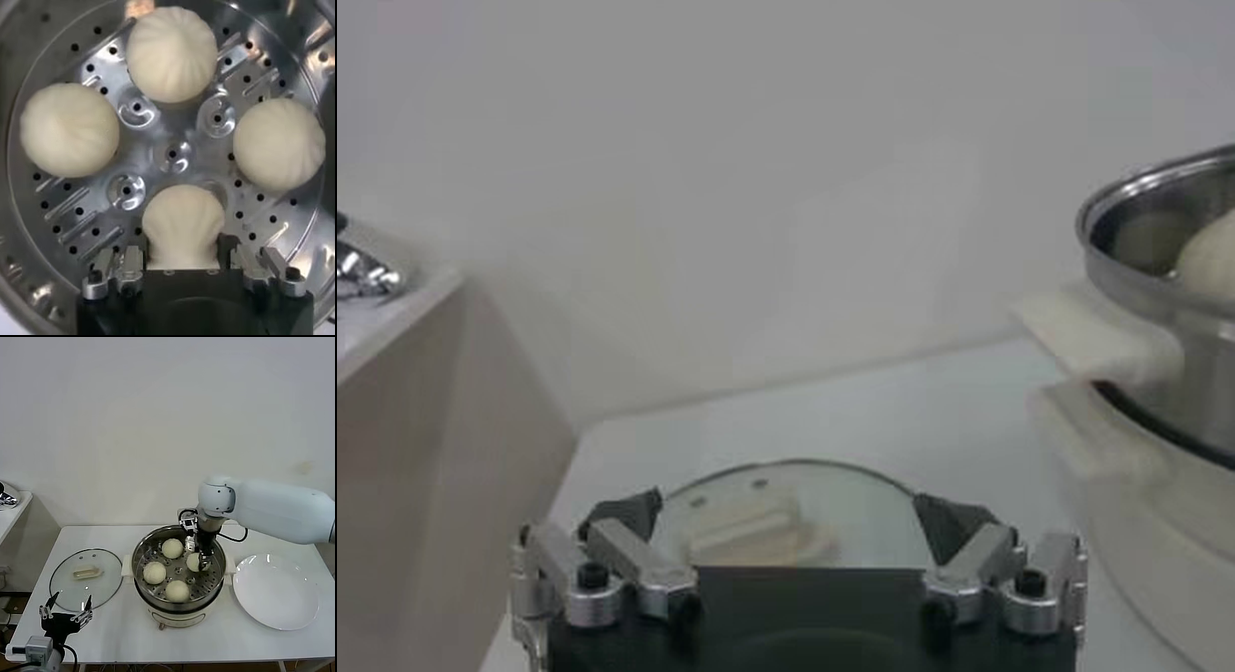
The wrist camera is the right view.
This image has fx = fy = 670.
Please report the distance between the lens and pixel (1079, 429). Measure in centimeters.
Approx. 33.9 centimeters
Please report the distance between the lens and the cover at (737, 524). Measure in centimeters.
Approx. 44.3 centimeters
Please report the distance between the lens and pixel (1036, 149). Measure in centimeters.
Approx. 62.2 centimeters
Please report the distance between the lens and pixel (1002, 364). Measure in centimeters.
Approx. 65.8 centimeters
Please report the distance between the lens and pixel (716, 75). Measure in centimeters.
Approx. 58.6 centimeters
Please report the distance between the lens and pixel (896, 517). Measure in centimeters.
Approx. 49.4 centimeters
